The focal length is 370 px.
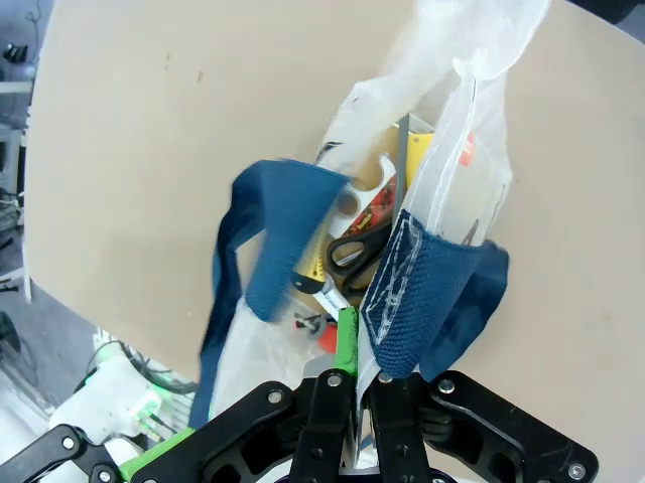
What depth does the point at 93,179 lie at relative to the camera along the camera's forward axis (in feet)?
1.44

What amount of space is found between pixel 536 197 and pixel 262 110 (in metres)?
0.29

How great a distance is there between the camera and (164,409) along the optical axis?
0.72 m

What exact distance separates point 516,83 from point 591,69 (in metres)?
0.09

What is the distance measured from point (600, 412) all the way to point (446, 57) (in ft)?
1.52

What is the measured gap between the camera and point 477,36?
0.28m

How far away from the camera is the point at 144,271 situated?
0.45 m

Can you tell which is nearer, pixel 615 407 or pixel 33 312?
pixel 615 407

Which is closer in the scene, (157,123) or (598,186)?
(598,186)

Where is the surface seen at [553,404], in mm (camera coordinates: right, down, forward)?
(283, 191, 354)

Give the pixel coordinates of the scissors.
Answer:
(358, 253)

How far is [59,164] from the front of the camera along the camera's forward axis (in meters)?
0.45

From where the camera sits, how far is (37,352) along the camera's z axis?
6.991 feet

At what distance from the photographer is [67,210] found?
472mm

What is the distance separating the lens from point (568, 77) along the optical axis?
270 millimetres

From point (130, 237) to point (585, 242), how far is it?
54.8cm

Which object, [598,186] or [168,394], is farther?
[168,394]

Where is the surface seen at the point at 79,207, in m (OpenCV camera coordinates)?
(-0.368, -0.061, 0.461)
